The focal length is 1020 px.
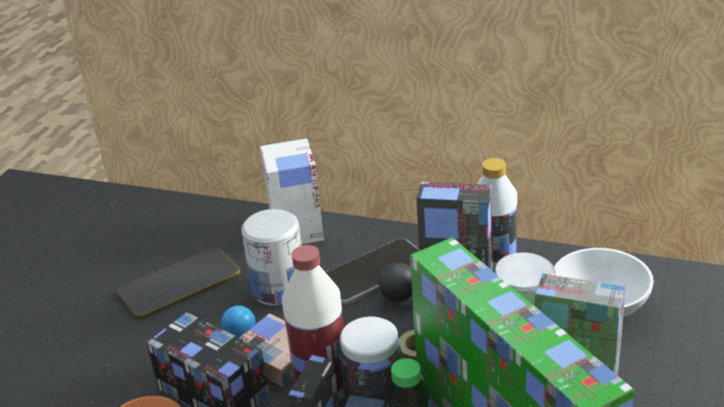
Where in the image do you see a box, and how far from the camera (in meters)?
(208,366), 1.153 meters

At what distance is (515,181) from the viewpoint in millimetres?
1704

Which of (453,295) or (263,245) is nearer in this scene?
(453,295)

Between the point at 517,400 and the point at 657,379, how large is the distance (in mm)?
293

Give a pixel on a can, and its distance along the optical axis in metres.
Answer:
(270, 253), 1.300 metres

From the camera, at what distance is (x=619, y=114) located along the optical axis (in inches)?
61.95

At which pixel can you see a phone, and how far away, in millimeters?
(178, 283), 1397 millimeters

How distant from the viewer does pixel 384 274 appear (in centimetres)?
132.0

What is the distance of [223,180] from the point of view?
191.7 centimetres

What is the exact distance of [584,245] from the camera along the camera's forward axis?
1.728 meters

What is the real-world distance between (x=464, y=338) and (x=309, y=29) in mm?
793

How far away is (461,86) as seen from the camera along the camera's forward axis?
1.638 m

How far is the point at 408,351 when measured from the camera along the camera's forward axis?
123.1 cm

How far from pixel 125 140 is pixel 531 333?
1.182 m

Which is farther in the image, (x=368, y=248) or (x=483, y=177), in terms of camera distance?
(x=368, y=248)

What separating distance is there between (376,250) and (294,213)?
0.416ft

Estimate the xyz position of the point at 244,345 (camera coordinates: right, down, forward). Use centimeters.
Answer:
(-13.5, 16.3, 117.9)

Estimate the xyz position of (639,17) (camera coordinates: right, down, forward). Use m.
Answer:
(0.401, -0.269, 1.479)

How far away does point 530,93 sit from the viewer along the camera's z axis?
160.4 centimetres

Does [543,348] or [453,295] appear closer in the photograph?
[543,348]
